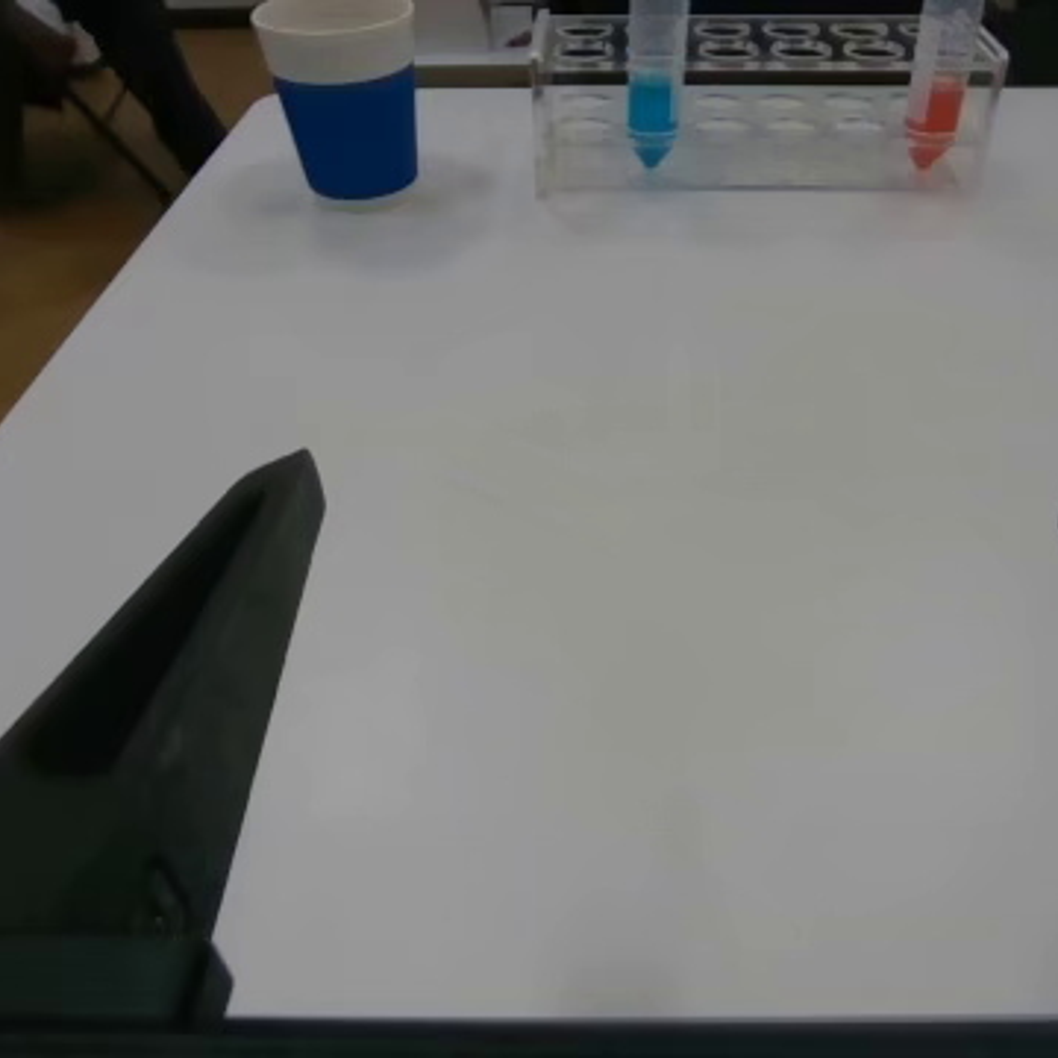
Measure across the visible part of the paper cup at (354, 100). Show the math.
Physical size ≈ 6.2 cm
Edges: (282, 102), (411, 99)
Apparent size = √((411 - 282)² + (102 - 99)²) = 129 px
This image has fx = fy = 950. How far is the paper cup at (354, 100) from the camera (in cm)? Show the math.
Distance from the camera = focal length · physical size / apparent size = 950 · 6.2 / 129 = 45.7 cm
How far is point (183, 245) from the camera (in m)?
0.47
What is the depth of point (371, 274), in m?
0.45
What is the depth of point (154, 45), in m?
1.78
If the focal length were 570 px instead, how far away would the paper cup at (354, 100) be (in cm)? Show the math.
Distance from the camera = focal length · physical size / apparent size = 570 · 6.2 / 129 = 27.4 cm
